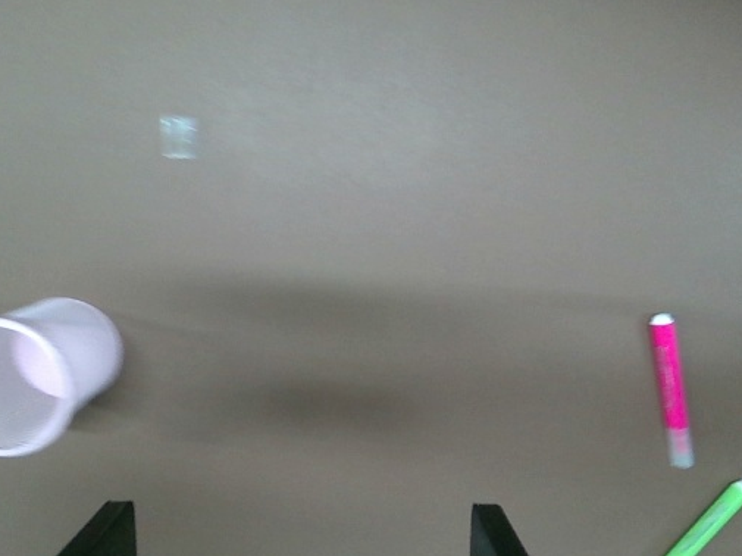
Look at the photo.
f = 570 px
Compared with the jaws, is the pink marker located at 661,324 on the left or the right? right
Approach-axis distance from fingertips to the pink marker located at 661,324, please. roughly 291 mm
